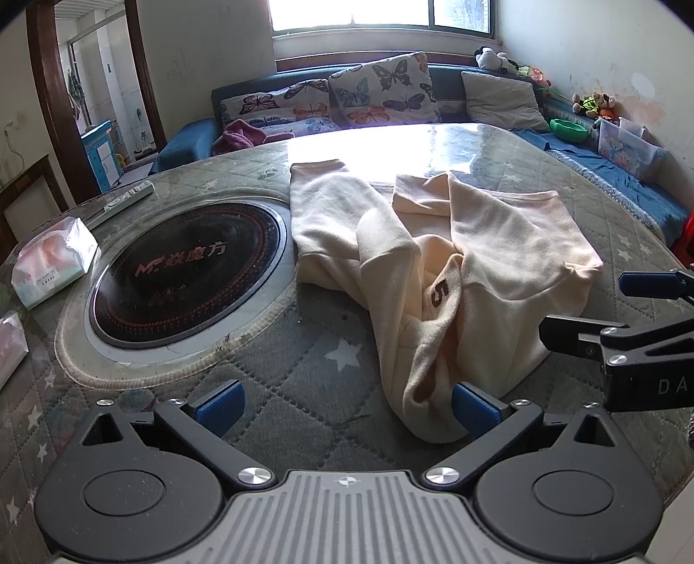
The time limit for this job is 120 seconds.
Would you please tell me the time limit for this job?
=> 120 seconds
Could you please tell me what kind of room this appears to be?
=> A living room
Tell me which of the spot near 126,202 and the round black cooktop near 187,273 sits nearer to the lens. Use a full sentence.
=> Checking the spot near 126,202 against the round black cooktop near 187,273, the one with less depth is the round black cooktop.
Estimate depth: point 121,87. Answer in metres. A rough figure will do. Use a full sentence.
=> In this image, the depth of point 121,87 is roughly 2.6 m.
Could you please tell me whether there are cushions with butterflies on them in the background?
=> Yes, there are cushions with a butterfly pattern.
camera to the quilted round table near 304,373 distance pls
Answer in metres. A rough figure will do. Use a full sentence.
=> The camera sees the quilted round table near 304,373 at a depth of 0.2 m.
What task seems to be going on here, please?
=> Folding or handling clothing
